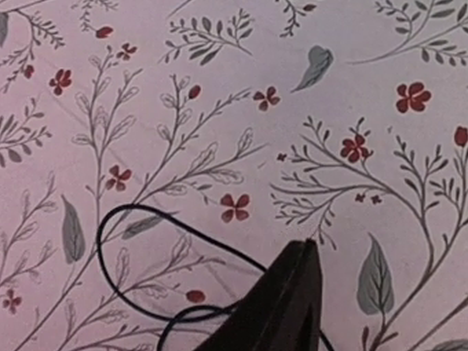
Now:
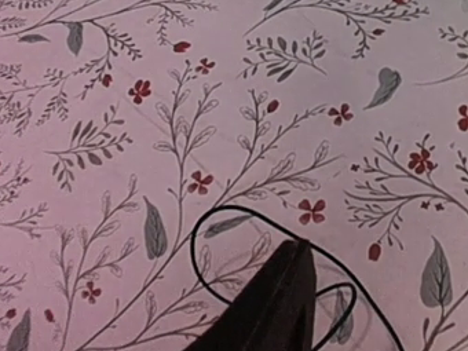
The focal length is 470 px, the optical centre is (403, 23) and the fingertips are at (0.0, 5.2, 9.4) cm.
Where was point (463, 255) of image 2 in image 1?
[404, 254]
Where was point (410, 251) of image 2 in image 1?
[344, 250]
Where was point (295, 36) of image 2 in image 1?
[220, 16]
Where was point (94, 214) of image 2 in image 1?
[13, 215]
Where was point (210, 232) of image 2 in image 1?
[128, 232]
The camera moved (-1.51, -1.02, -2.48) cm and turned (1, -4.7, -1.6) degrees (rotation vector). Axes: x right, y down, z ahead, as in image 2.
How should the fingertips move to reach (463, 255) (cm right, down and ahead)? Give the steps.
In image 1: (404, 254)
Lens distortion: too large to triangulate
Estimated depth ≈ 19.1 cm
Right of the camera ≈ 2.7 cm
Down from the camera ≈ 10.3 cm
Offset = (right, down, depth) − fingertips = (2.7, 10.3, 19.1) − (0.0, 5.2, 9.4) = (2.7, 5.1, 9.7) cm
Between the fingers? no
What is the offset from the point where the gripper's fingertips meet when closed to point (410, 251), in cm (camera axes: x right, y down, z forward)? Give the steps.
In image 1: (344, 250)
Lens distortion: too large to triangulate
Estimated depth ≈ 19.4 cm
Right of the camera ≈ 0.3 cm
Down from the camera ≈ 10.2 cm
Offset = (right, down, depth) − fingertips = (0.3, 10.2, 19.4) − (0.0, 5.2, 9.4) = (0.3, 5.0, 10.0) cm
Between the fingers? no
